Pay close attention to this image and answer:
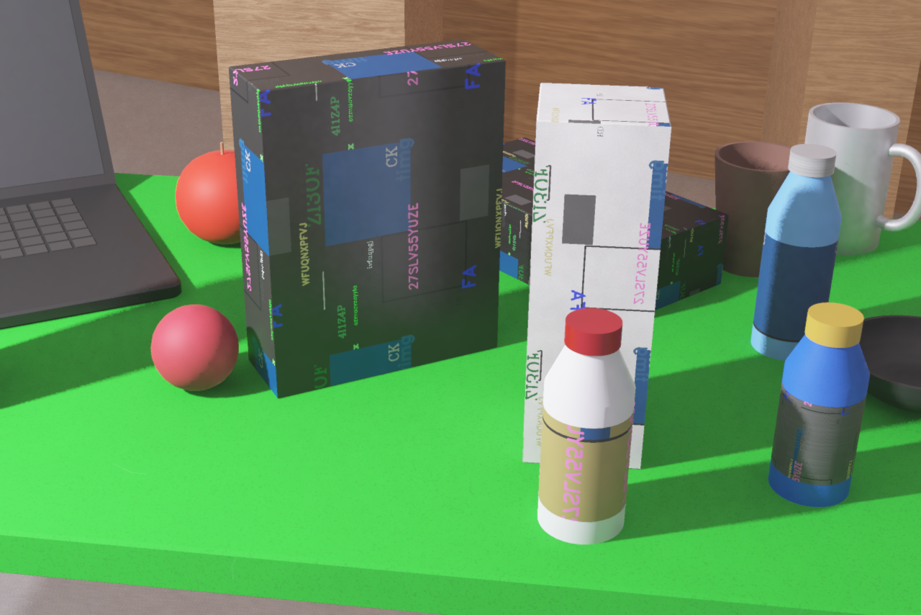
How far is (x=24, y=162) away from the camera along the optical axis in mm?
1121

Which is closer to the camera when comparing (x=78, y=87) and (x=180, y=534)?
(x=180, y=534)

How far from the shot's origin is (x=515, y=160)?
3.534ft

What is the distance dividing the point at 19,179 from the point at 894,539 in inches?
31.19

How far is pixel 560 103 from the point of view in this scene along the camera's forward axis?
70.0 centimetres

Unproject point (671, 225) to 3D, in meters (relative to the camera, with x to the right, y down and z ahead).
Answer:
(0.159, -0.061, 0.953)

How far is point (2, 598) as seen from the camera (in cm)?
193.4

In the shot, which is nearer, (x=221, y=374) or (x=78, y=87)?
(x=221, y=374)

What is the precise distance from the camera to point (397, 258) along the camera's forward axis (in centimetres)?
83.1

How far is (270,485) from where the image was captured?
0.744 metres

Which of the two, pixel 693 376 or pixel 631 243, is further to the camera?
pixel 693 376

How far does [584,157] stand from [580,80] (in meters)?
3.074

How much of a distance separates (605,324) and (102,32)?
4.148 meters

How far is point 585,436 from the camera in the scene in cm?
66.6

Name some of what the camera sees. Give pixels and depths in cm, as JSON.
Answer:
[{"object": "ball", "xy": [195, 347], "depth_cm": 80.7}, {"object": "mug", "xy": [863, 169], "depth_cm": 102.3}]

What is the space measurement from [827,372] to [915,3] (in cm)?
169.5

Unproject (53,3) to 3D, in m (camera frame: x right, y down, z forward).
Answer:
(-0.367, -0.274, 1.143)

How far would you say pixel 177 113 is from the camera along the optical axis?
410.0 centimetres
